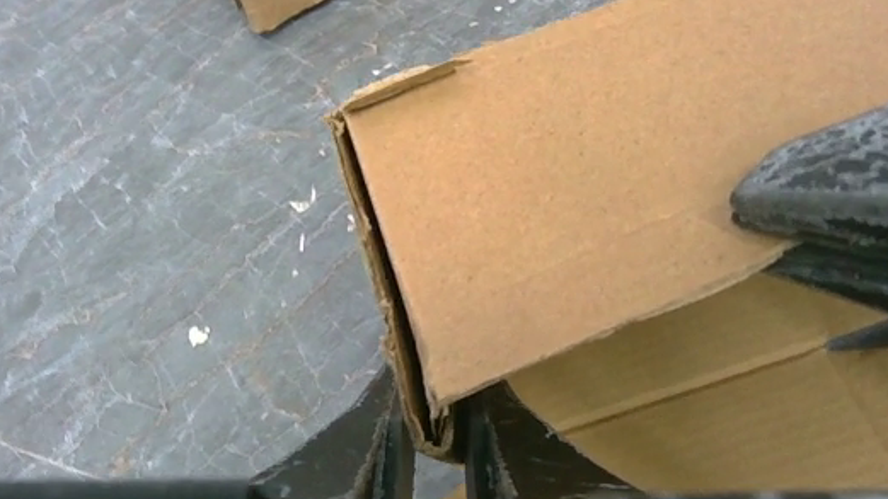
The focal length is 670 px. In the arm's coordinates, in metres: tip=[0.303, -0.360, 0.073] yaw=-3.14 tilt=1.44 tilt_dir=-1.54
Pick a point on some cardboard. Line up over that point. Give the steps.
Cardboard: pixel (544, 177)
Where the gripper would land: (439, 368)
Gap right in the picture: about 0.028 m
Gap up in the picture: about 0.003 m
Picture right, in the arm's axes = (cos(yaw), sin(yaw)) = (cos(-3.14), sin(-3.14)) = (-1.000, -0.002)
Picture up, in the arm's axes = (-sin(yaw), cos(yaw)) = (0.002, -1.000)
Move = gap right * picture right + gap up * picture up = 0.028 * (-1.000, -0.002) + 0.003 * (0.002, -1.000) = (-0.028, -0.003) m
New position = tip + move = (0.303, -0.360) + (-0.028, -0.003) = (0.275, -0.363) m
Length of the move = sqrt((-0.028)^2 + (-0.003)^2) = 0.028 m
Lined up before the move (within 0.02 m)? 0.028 >= 0.02, so no
